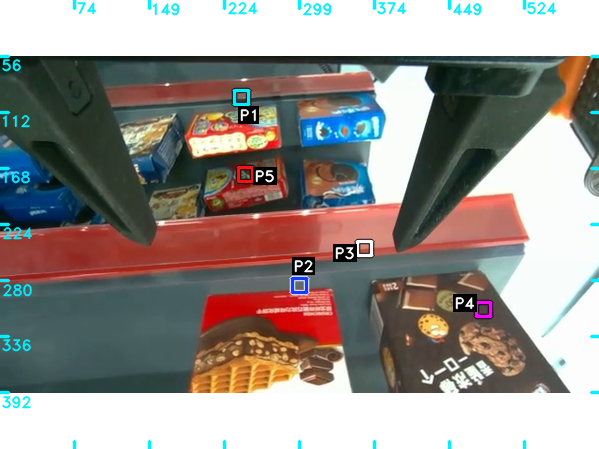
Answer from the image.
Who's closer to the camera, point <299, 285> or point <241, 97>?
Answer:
point <299, 285>
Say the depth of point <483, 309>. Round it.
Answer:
0.18 m
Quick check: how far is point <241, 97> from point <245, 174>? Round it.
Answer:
0.12 m
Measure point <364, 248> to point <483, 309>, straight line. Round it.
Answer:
0.08 m
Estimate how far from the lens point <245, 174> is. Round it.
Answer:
0.52 m
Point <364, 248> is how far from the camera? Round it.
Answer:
0.20 m
